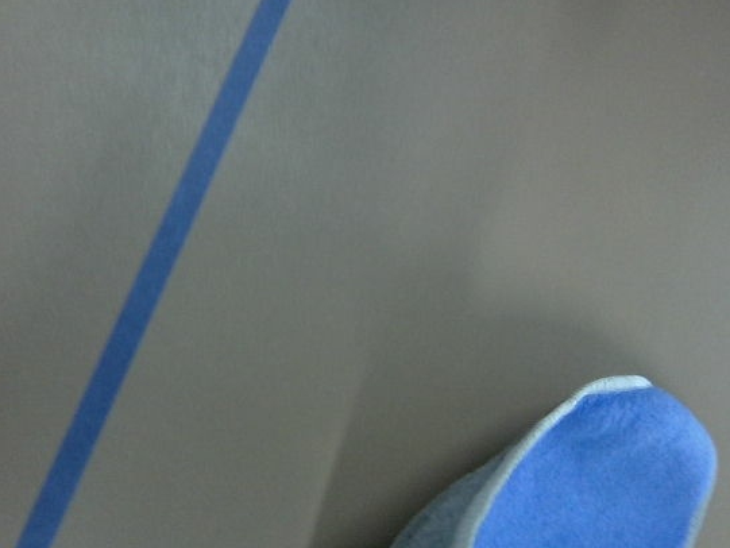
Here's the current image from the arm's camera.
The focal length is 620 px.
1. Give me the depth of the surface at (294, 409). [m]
roughly 0.234 metres
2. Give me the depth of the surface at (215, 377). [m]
roughly 0.223 metres
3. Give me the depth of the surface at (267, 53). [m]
roughly 0.238 metres
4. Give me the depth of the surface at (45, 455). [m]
roughly 0.201 metres
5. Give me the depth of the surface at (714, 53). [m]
roughly 0.331 metres
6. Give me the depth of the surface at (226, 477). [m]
roughly 0.223 metres
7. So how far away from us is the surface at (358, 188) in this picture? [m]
roughly 0.249 metres
